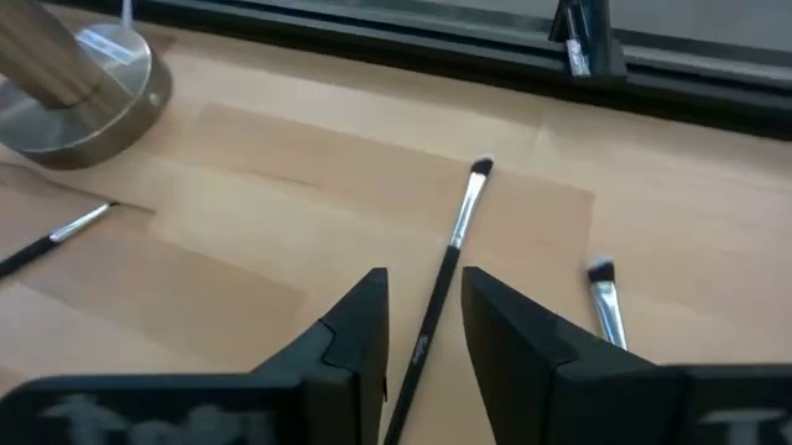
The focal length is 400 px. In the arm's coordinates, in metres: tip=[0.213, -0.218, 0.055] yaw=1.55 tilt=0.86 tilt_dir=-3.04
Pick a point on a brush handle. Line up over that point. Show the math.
Brush handle: pixel (442, 277)
Spot straight below the gripper: (442, 339)
Error right in the picture ≈ 0.001 m
Error up in the picture ≈ 0.027 m
Picture right, in the arm's axes = (cos(yaw), sin(yaw)) = (cos(1.55), sin(1.55)) = (0.021, 1.000)
Picture up, in the arm's axes = (-sin(yaw), cos(yaw)) = (-1.000, 0.021)
Move = error right × picture right + error up × picture up = 0.001 × (0.021, 1.000) + 0.027 × (-1.000, 0.021) = (-0.027, 0.002) m
Goal = tip + move = (0.213, -0.218) + (-0.027, 0.002) = (0.186, -0.216) m
Distance to move = √((-0.027)² + 0.002²) = 0.027 m
Lined up before moving (within 0.02 m)? 0.027 ≥ 0.02, so no
